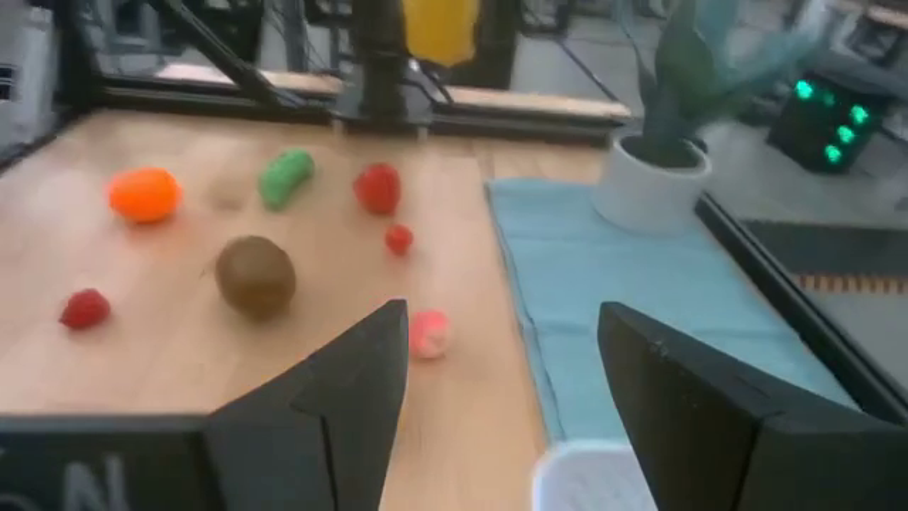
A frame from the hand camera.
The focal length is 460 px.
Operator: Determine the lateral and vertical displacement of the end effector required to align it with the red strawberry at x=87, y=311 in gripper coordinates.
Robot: Left: 25.2 centimeters, down: 8.7 centimeters
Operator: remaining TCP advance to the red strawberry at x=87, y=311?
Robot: 17.2 centimeters
